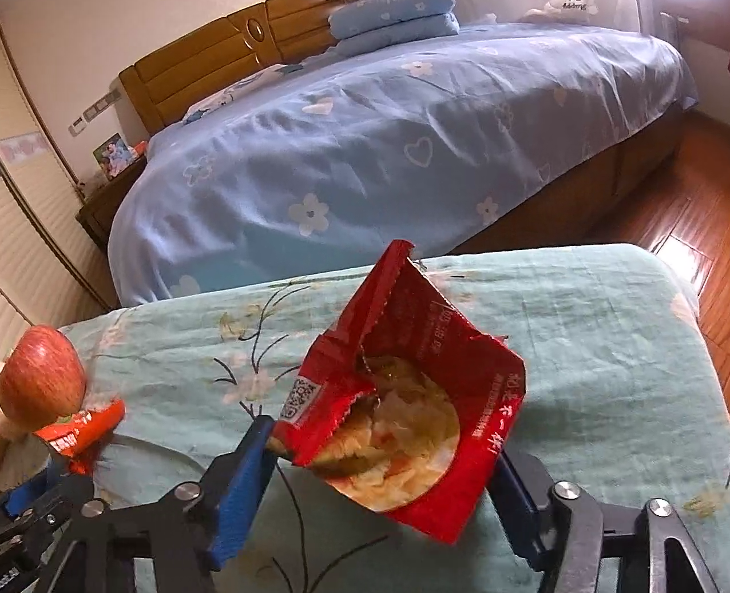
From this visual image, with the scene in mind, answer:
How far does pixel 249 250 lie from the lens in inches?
12.74

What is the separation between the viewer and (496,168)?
0.436m

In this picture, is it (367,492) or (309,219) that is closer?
(367,492)

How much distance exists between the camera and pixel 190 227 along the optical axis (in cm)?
31.7

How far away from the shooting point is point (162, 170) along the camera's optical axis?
0.362 meters

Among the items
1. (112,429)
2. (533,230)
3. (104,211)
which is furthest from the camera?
(104,211)

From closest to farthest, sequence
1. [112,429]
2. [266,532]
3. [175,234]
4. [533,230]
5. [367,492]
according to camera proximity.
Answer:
[367,492]
[266,532]
[112,429]
[175,234]
[533,230]

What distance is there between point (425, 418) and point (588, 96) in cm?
66.6

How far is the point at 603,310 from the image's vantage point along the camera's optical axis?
12.8 centimetres

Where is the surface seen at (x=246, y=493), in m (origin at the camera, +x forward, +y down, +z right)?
(0.076, 0.050, -0.031)

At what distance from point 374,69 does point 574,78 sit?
354mm

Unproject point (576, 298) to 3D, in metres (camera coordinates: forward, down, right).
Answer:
(0.137, -0.001, 0.094)

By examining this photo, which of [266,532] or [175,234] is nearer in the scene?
[266,532]

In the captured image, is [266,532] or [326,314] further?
[326,314]

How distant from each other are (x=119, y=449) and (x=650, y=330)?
0.287 meters

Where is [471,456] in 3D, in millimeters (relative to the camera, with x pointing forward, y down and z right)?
(84, 42, 29)

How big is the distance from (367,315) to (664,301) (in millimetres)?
138

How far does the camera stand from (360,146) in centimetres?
35.2

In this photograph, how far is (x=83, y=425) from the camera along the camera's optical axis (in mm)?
157

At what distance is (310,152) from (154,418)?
0.929ft

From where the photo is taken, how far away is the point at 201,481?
73 millimetres

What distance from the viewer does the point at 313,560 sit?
0.319 feet

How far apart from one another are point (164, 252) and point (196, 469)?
9.48 inches
